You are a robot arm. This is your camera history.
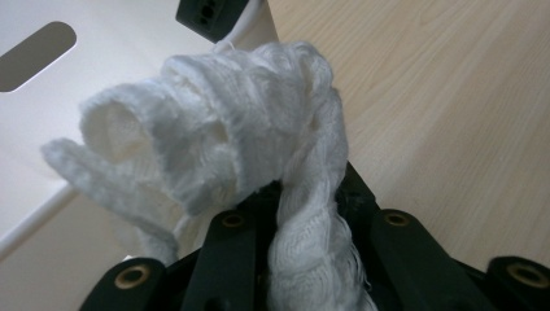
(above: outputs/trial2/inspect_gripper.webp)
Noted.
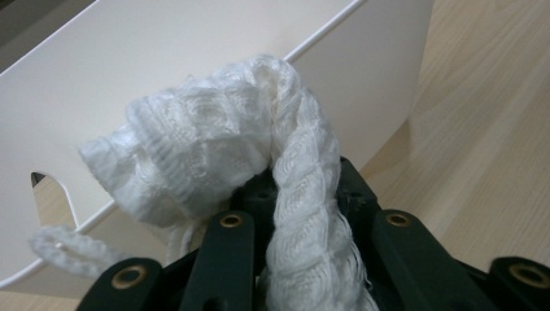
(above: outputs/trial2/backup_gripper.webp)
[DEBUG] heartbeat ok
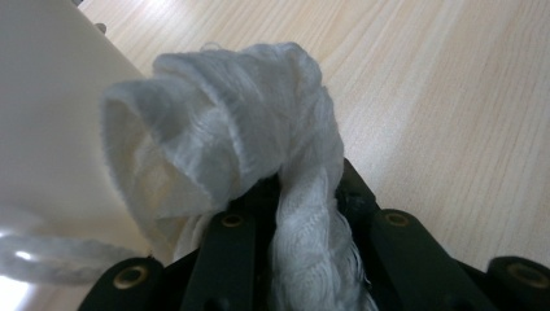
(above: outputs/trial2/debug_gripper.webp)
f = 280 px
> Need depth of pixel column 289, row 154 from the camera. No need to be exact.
roughly 8 cm
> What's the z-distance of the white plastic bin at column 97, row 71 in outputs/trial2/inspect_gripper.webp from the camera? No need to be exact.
roughly 27 cm
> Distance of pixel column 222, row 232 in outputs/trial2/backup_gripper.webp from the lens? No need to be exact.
roughly 7 cm
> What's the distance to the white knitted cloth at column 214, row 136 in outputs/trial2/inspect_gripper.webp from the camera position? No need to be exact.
roughly 7 cm
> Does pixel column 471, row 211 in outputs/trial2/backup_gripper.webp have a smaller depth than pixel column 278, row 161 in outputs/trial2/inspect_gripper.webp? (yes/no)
no
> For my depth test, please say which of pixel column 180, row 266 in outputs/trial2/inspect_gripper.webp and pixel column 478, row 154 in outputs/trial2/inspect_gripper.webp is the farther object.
pixel column 478, row 154 in outputs/trial2/inspect_gripper.webp
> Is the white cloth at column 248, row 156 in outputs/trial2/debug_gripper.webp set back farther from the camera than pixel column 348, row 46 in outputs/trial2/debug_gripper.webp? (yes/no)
no
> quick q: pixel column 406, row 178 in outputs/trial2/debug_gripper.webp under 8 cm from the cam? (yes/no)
no
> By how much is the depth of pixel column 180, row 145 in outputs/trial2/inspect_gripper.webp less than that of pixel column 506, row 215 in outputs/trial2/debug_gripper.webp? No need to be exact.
4 cm
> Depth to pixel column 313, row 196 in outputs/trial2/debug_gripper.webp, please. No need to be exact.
roughly 7 cm
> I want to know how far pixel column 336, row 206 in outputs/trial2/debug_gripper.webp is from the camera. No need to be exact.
roughly 8 cm
